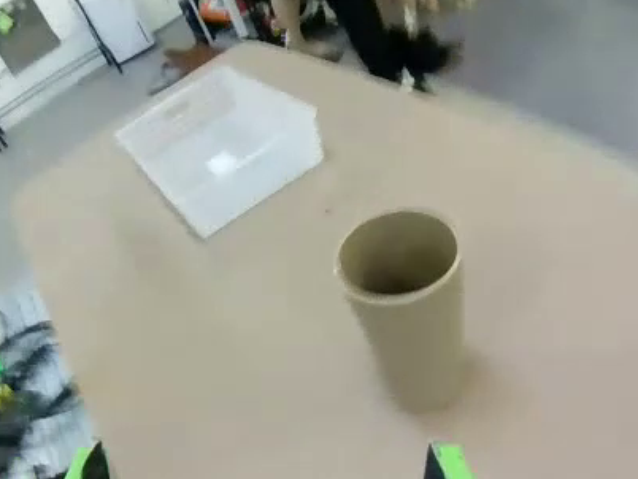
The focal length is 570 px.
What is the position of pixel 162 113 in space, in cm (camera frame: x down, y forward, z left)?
(-20.3, 88.0, 24.4)

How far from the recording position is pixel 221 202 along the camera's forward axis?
27.50 inches

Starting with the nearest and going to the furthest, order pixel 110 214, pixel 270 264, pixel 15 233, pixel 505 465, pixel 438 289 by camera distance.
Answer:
1. pixel 438 289
2. pixel 505 465
3. pixel 270 264
4. pixel 110 214
5. pixel 15 233

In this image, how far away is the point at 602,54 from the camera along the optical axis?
2273 millimetres

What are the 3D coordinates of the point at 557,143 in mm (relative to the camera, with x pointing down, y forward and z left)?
(-354, 1948, -861)

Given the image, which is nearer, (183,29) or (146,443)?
(146,443)

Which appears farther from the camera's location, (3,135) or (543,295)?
(3,135)

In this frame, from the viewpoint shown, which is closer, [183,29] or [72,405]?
[72,405]

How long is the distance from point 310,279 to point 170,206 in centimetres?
28.3

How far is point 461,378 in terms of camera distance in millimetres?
460

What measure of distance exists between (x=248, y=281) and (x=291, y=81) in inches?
17.54

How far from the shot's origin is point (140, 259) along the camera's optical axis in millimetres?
724

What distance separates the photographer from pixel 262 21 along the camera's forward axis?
3.047m

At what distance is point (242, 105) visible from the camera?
36.30 inches

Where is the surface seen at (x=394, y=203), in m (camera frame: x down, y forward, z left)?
(-0.041, 0.661, -0.087)

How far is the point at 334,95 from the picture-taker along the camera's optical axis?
2.871ft

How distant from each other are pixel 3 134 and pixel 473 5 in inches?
124.95

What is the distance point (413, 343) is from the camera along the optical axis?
39.3 cm

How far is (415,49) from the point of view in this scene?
8.021 ft

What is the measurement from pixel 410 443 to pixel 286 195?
375mm

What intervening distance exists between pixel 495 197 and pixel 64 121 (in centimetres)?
339.9

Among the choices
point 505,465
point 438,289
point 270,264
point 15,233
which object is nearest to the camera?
point 438,289

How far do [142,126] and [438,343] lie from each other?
2.122ft
